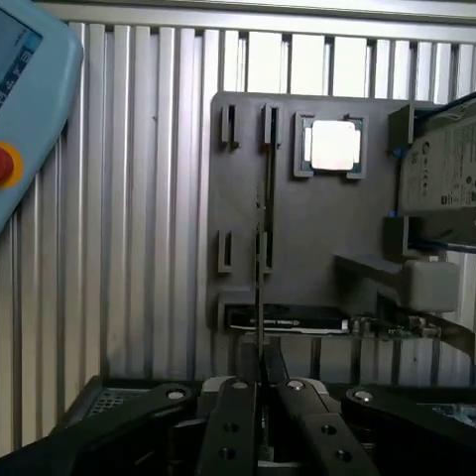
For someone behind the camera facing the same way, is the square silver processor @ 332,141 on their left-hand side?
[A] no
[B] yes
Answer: [A]
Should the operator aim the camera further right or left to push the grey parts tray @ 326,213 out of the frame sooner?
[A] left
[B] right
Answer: [A]
